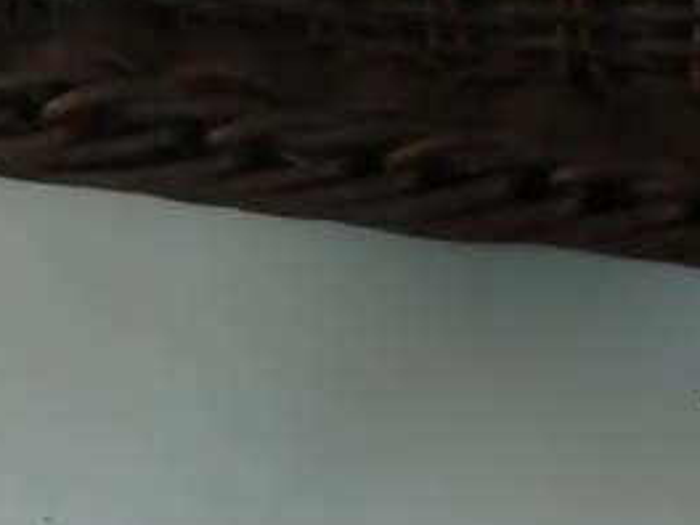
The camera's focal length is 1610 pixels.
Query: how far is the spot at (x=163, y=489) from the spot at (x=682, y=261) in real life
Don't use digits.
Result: ten centimetres
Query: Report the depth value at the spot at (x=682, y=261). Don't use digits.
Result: twenty-three centimetres
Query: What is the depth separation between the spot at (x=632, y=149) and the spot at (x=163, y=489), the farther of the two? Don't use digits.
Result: four centimetres
